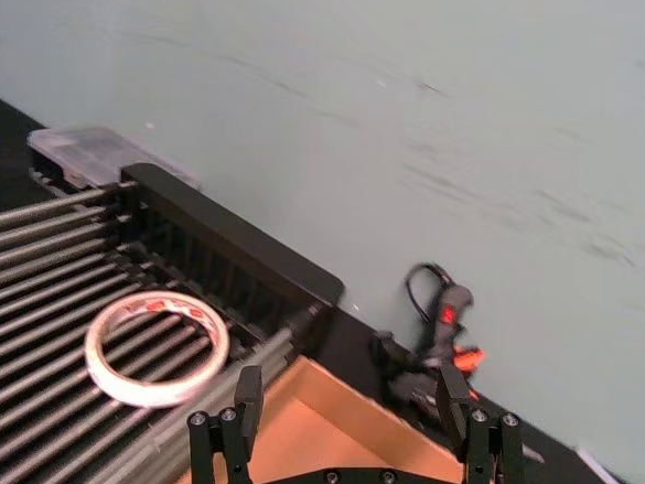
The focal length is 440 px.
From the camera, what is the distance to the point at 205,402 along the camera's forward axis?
21.4 centimetres

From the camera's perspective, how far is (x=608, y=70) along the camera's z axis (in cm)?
25.4

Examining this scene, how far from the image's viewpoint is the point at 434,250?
1.148ft

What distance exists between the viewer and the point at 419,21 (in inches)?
11.91

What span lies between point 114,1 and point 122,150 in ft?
0.494

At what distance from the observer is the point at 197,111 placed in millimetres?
440

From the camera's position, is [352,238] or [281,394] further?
[352,238]

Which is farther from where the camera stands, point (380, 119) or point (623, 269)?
point (380, 119)

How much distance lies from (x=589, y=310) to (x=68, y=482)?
34.3 centimetres

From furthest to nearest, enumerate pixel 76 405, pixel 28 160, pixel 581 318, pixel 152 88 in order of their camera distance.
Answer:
pixel 28 160 > pixel 152 88 > pixel 581 318 > pixel 76 405

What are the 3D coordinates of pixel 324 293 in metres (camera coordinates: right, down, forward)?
(0.002, 0.035, 0.294)

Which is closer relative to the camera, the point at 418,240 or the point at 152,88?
the point at 418,240

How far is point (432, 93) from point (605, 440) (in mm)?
299

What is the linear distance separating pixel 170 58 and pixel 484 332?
39.3cm

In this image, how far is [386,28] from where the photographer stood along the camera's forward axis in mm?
316

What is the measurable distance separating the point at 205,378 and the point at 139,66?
34.6 cm

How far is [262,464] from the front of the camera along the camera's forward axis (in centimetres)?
27.2

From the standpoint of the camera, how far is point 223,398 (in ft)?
0.745

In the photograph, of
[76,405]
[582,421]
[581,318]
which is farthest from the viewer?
[582,421]

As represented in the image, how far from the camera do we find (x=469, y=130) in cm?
30.7

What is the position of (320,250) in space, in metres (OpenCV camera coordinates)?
(-0.002, 0.008, 0.414)

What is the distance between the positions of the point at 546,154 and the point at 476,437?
21.1 cm

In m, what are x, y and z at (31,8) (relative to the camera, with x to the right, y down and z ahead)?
(-0.346, -0.279, 0.529)
